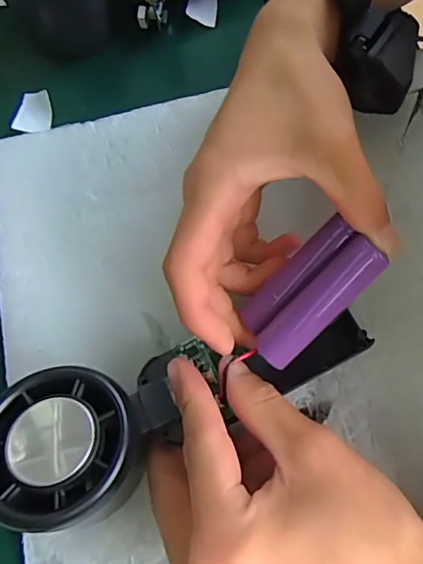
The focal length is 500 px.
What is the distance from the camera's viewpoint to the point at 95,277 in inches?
11.00

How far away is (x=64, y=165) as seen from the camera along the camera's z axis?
0.299 m

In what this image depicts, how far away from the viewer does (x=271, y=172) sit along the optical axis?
196mm

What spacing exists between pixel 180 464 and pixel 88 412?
4.3 cm

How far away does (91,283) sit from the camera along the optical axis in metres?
0.279

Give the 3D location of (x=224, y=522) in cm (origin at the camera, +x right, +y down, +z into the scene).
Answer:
(0.7, 7.5, 17.0)

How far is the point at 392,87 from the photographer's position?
0.240 m

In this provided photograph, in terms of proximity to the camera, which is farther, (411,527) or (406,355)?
(406,355)

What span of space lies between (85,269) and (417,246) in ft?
0.587

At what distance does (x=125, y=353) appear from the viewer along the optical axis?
270mm

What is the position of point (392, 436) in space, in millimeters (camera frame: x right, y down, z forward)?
(89, 73, 238)

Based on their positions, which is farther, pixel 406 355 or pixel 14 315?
pixel 14 315

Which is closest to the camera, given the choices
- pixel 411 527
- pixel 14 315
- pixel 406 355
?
pixel 411 527

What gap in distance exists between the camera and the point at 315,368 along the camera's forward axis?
0.763 ft

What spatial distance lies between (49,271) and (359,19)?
21.3cm

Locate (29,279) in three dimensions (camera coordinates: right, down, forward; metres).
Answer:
(-0.090, -0.005, 0.284)

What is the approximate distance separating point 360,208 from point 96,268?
0.149 m

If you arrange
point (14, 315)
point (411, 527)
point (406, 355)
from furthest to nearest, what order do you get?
point (14, 315) → point (406, 355) → point (411, 527)

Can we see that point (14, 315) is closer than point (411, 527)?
No

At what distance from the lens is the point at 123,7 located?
12.40 inches

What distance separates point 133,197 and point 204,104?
7.2 cm

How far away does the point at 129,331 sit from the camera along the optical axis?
0.893 feet

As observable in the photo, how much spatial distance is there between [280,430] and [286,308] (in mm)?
48
